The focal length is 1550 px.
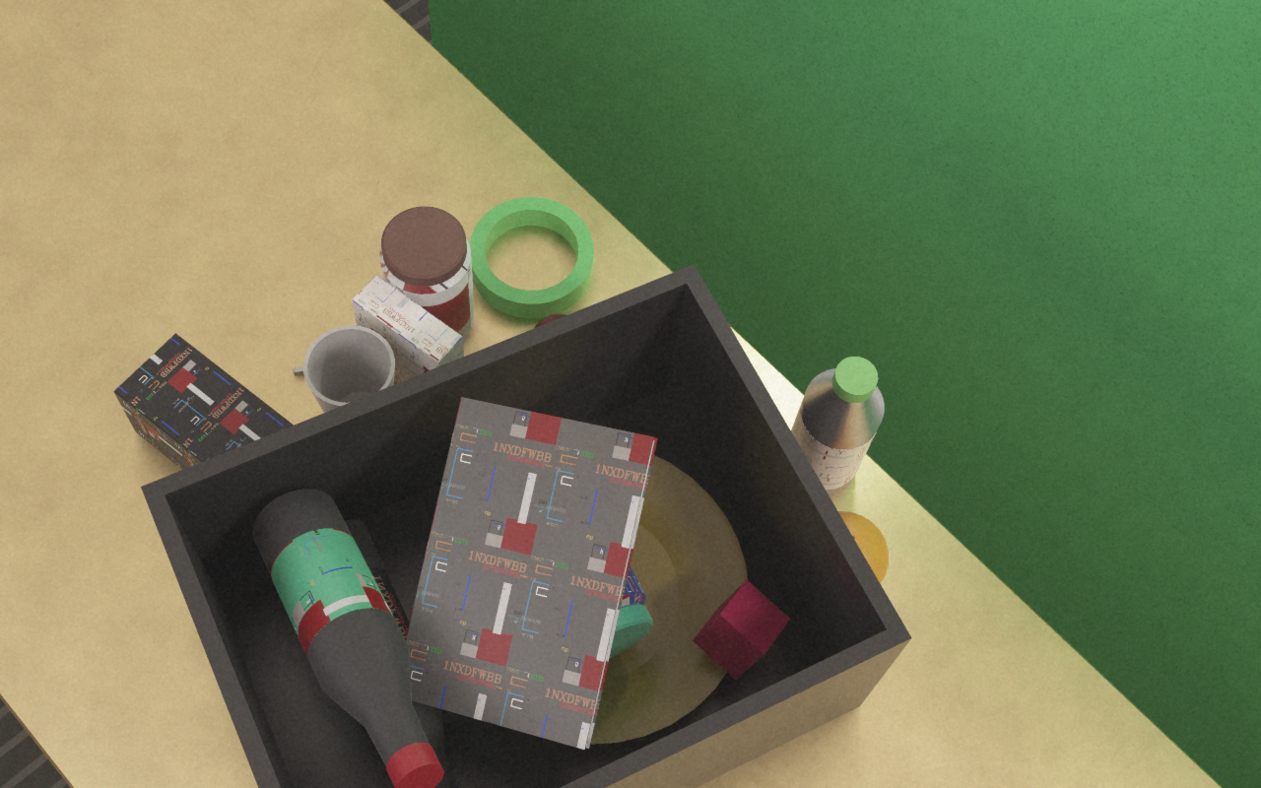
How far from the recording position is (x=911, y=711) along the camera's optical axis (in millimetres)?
1132

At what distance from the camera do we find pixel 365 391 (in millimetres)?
1213

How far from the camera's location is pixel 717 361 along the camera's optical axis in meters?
1.085

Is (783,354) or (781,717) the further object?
(783,354)

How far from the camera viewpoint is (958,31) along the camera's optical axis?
1251 millimetres

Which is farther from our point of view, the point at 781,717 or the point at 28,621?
the point at 28,621

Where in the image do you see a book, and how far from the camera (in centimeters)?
(527, 569), 99.1 centimeters

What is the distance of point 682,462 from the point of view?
1204 millimetres

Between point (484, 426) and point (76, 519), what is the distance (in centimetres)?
35.6

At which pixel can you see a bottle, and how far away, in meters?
(346, 627), 0.971 meters

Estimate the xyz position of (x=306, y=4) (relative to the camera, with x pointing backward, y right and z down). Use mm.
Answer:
(-1379, -288, -346)

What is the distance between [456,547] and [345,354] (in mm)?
228

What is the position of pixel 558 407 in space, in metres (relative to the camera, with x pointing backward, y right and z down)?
(-1.163, -0.054, 0.010)

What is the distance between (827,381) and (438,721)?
0.360 meters

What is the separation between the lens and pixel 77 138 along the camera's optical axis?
1.303m

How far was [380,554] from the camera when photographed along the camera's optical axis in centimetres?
115.7

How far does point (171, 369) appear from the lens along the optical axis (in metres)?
1.136

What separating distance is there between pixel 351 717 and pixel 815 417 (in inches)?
15.49

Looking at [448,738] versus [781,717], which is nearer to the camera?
[781,717]
